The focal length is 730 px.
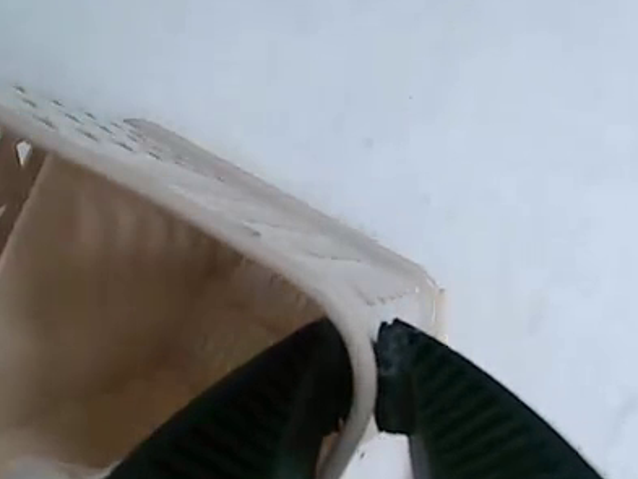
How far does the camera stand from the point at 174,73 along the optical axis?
31.9 cm

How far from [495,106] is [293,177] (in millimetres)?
92

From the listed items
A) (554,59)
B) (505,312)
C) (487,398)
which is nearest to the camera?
(487,398)

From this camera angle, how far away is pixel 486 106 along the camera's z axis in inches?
12.14

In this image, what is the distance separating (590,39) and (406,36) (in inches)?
3.24

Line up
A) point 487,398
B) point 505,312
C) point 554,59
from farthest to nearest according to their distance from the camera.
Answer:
point 554,59
point 505,312
point 487,398

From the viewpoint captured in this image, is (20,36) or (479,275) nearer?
(479,275)

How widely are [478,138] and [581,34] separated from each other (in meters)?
0.072

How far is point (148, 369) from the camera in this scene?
26.0cm

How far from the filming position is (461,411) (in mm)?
107

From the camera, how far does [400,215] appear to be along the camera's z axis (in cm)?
29.4

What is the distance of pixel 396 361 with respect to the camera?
125 millimetres

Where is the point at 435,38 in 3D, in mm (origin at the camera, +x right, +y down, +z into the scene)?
(52, -89, 321)

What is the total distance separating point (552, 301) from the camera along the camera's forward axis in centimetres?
27.8

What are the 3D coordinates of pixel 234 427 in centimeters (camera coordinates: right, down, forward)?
(-1.2, 2.7, 10.6)

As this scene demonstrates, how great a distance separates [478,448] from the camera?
98 millimetres

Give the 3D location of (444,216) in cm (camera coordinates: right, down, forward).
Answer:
(5.0, -0.9, 29.2)

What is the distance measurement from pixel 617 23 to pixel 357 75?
0.121 meters

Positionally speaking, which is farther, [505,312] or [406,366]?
[505,312]

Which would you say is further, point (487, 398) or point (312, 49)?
point (312, 49)

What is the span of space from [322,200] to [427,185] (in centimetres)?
4.4

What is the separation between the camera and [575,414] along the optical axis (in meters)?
0.264

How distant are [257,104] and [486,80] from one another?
9.9cm
